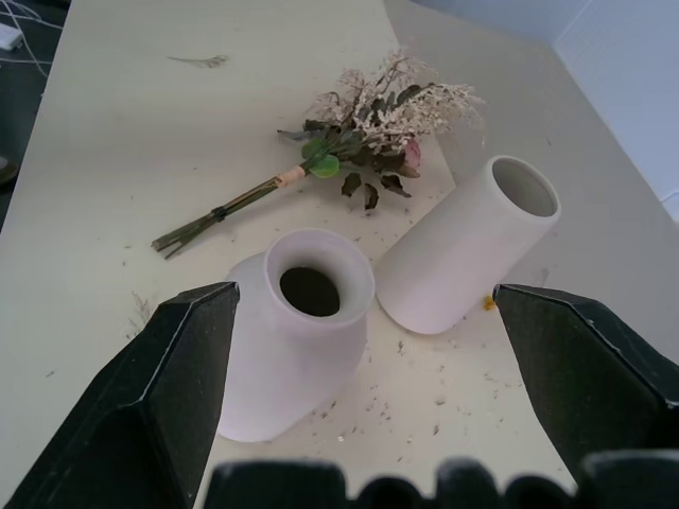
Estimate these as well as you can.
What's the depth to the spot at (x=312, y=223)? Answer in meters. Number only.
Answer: 0.372
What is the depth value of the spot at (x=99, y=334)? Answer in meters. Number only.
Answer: 0.258
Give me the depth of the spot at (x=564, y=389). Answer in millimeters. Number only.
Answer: 77
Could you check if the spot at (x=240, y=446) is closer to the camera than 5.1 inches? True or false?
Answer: False
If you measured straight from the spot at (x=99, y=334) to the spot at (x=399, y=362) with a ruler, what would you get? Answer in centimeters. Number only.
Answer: 21.2
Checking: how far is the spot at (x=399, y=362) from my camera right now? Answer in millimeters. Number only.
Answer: 329
